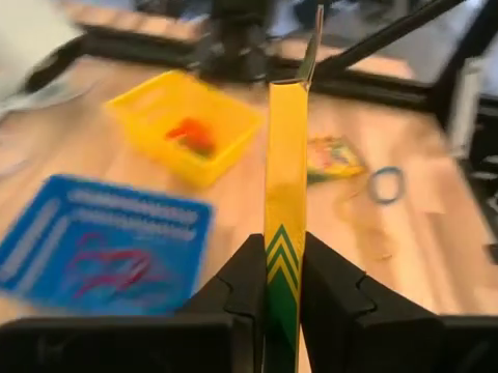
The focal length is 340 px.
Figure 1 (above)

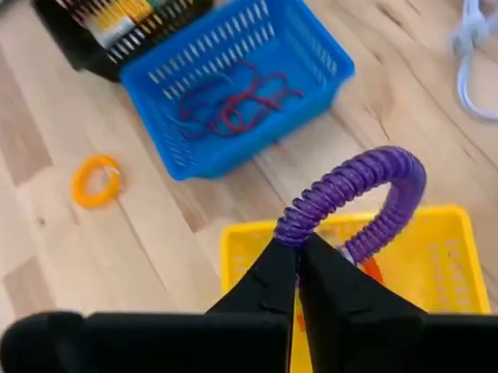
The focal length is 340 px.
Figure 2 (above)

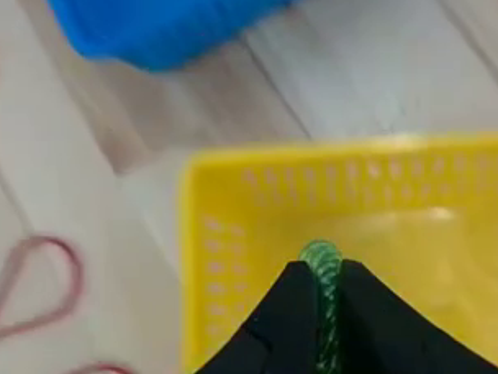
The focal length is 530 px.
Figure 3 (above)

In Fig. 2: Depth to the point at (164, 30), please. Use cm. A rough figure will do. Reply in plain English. 32 centimetres, roughly.
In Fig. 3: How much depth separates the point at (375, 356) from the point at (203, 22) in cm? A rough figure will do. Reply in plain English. Approximately 13 centimetres.
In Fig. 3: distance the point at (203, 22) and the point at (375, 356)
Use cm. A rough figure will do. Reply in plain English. It's about 16 centimetres.
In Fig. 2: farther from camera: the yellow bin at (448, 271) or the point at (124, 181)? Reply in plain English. I'd go with the point at (124, 181).
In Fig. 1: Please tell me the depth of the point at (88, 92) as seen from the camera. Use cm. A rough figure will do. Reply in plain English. About 48 centimetres from the camera.
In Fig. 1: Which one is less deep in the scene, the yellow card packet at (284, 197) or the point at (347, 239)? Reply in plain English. The yellow card packet at (284, 197) is closer to the camera.
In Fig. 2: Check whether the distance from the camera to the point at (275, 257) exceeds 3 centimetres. Yes
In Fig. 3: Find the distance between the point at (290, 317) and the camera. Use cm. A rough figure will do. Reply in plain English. Somewhere near 8 centimetres.
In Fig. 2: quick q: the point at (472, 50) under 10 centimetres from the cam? No
